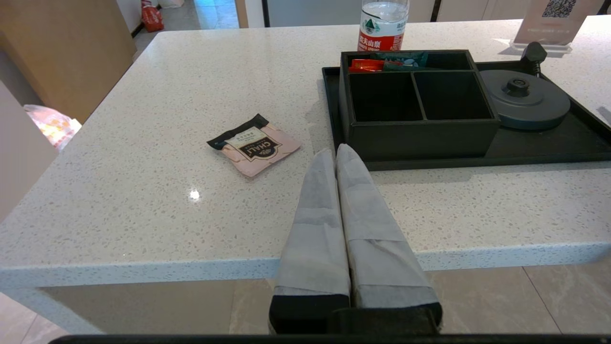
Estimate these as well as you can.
Input: Of the point at column 203, row 261 and the point at column 110, row 203, which lies nearer to the camera? Answer in a sentence.
Output: Of the point at column 203, row 261 and the point at column 110, row 203, the camera is closer to the point at column 203, row 261.
Input: The sachet at column 254, row 144 and the point at column 110, row 203: distance in centimeters? Answer in a sentence.
Output: A string stretched from the sachet at column 254, row 144 to the point at column 110, row 203 would measure 17.4 centimeters.
Input: How much more distant than the point at column 271, row 249 is the sachet at column 254, row 144 in centimeters? Answer in a sentence.
Output: With the point at column 271, row 249 set to zero depth, the sachet at column 254, row 144 sits at 9.3 centimeters.
Input: Guess how far the point at column 182, row 247 is from the lens. (Unit: centimeters) Answer in a sentence.
Output: The point at column 182, row 247 is at a depth of 30.2 centimeters.
Input: How much farther into the scene does the point at column 158, row 100 lie than the point at column 508, row 177 in centimeters? Answer in a sentence.
Output: The point at column 158, row 100 sits deeper in the scene than the point at column 508, row 177, by 14.2 centimeters.
Input: What's the camera depth reading for the point at column 318, row 82 in centimeters? Answer in a sentence.
Output: In this image, the depth of the point at column 318, row 82 is roughly 49.3 centimeters.
